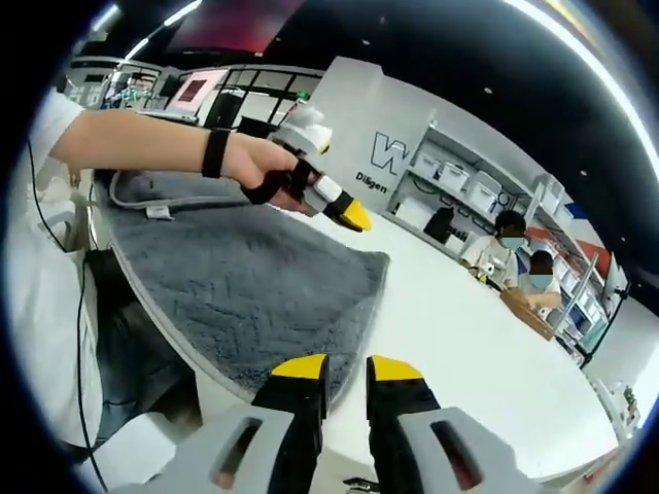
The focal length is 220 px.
[INFO] pixel (304,249) or pixel (443,152) farther away: pixel (443,152)
[INFO] pixel (281,334) or pixel (427,212) farther away: pixel (427,212)
[INFO] camera-to-pixel (379,197) distance: 2.78 m
[INFO] depth reading for pixel (393,161): 2.60 m
[INFO] pixel (432,90) depth (from camera): 2.10 m
